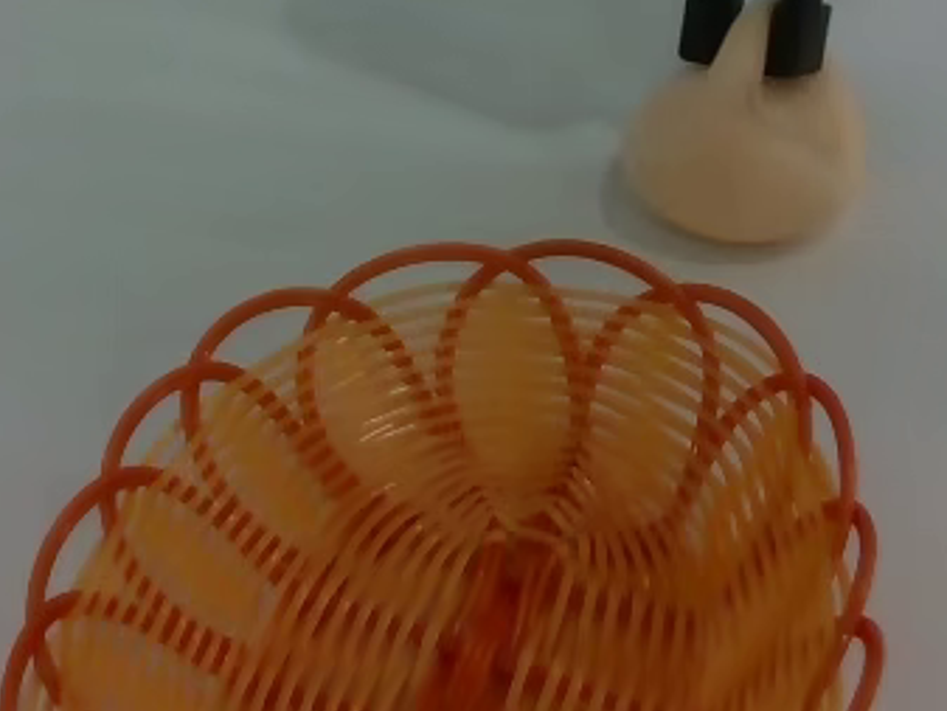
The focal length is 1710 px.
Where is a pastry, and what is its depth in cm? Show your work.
Pixel: (748, 158)
Edge pixels: (670, 225), (839, 69)
Size in pixels = √((839 - 670)² + (225 - 69)²) = 230 px
Physical size ≈ 5.7 cm
Depth = focal length · physical size / size in pixels = 1710 · 5.7 / 230 = 42.4 cm
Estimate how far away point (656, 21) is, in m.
0.514
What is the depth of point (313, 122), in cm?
47.7
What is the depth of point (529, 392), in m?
0.340
